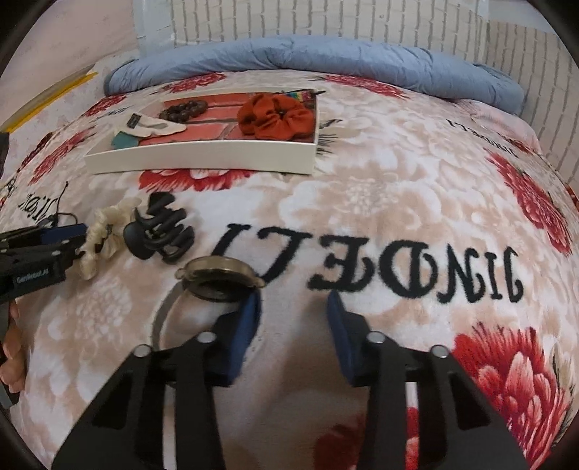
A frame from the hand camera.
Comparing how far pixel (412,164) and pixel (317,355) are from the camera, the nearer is pixel (317,355).
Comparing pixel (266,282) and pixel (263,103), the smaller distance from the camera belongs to pixel (266,282).
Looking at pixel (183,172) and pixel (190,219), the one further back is pixel (183,172).
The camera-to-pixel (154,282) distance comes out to 13.0 cm.
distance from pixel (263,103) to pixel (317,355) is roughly 25.9 cm
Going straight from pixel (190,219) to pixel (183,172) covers 7.8 cm.
